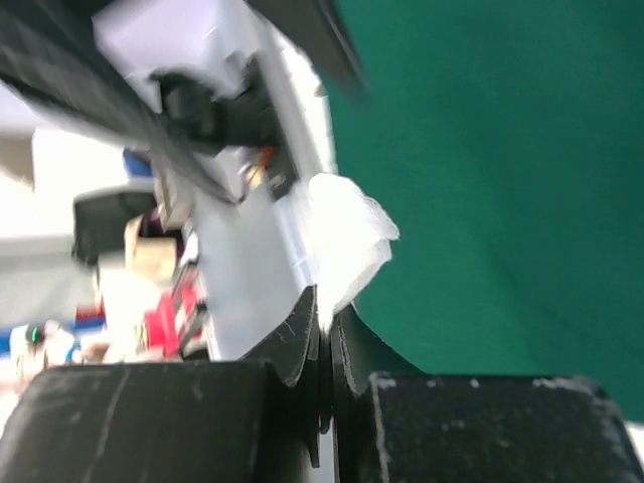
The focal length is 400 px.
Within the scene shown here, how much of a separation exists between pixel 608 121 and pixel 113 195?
257.8 centimetres

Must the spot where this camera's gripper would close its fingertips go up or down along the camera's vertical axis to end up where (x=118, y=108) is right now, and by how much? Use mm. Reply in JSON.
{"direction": "up", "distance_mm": 61}

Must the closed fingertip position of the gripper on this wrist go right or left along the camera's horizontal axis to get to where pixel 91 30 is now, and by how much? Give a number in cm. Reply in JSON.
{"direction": "left", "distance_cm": 6.7}

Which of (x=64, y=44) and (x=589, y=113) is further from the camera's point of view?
(x=589, y=113)

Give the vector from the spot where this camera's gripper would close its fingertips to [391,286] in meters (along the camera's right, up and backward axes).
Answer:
(0.056, -0.016, -0.200)

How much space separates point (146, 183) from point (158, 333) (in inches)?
66.48

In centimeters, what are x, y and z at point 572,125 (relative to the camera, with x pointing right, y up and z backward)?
(13.0, 6.6, -21.0)

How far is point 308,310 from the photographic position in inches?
4.57

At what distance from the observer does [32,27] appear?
0.112 metres

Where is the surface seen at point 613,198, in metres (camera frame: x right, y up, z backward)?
(0.143, 0.025, -0.197)

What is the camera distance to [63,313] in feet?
7.050

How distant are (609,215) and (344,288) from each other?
16.3 centimetres

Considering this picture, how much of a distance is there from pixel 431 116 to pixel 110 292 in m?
2.345

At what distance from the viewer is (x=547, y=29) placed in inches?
8.48

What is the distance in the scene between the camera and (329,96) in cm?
40.1

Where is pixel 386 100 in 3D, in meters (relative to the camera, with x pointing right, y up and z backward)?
(0.048, 0.124, -0.331)

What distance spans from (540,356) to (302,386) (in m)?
0.229

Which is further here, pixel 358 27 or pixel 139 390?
pixel 358 27

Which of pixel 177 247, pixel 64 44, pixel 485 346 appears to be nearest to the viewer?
pixel 64 44

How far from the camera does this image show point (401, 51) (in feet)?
1.019

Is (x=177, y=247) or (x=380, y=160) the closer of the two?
(x=380, y=160)

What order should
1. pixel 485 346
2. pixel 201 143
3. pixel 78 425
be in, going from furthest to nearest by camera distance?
pixel 201 143 → pixel 485 346 → pixel 78 425

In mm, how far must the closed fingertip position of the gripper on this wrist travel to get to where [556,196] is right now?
155

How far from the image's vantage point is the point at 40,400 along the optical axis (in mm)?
32

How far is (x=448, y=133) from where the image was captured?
0.281 metres

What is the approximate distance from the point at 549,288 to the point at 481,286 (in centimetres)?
4.7

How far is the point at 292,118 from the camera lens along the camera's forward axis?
1.558 ft
